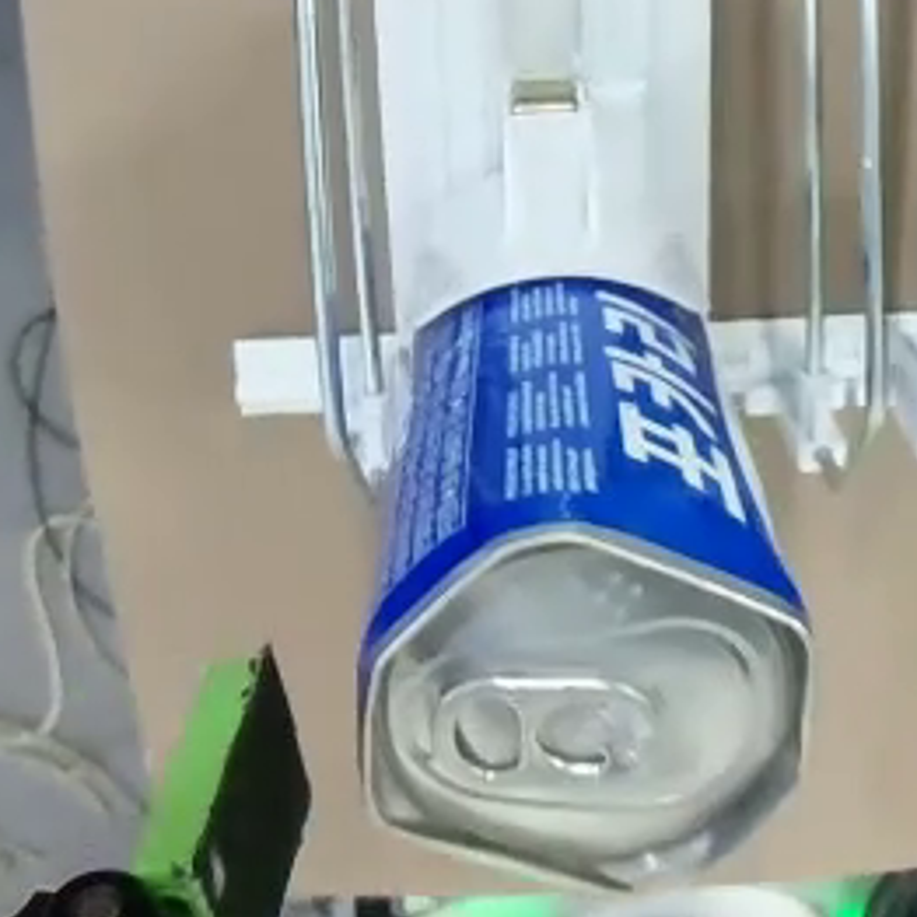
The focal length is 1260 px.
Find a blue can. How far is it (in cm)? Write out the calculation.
Pixel: (589, 631)
Endpoints: (388, 549), (803, 612)
Size in pixels = sqrt((803 - 388)**2 + (612 - 549)**2) = 420 px
Real size ~ 4.6 cm
Distance = focal length * real size / size in pixels = 1260 * 4.6 / 420 = 13.8 cm
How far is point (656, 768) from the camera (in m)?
0.13
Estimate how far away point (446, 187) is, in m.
0.25
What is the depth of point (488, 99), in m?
0.25
